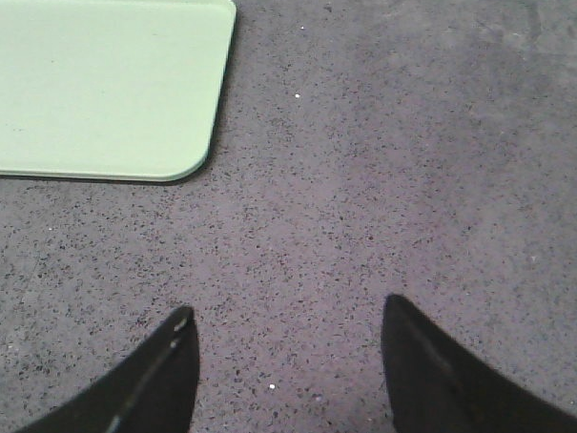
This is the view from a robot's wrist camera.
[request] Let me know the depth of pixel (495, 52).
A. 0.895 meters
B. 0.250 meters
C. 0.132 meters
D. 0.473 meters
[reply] D. 0.473 meters
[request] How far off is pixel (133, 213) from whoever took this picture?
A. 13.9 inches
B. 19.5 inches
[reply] A. 13.9 inches
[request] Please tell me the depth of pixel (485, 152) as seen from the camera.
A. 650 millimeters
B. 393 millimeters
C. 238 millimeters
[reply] B. 393 millimeters
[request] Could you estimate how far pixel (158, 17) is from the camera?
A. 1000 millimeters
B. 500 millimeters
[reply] B. 500 millimeters
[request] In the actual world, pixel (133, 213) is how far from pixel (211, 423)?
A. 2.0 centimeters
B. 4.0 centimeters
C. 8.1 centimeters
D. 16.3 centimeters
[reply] D. 16.3 centimeters
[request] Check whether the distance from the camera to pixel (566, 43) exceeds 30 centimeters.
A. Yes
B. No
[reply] A. Yes
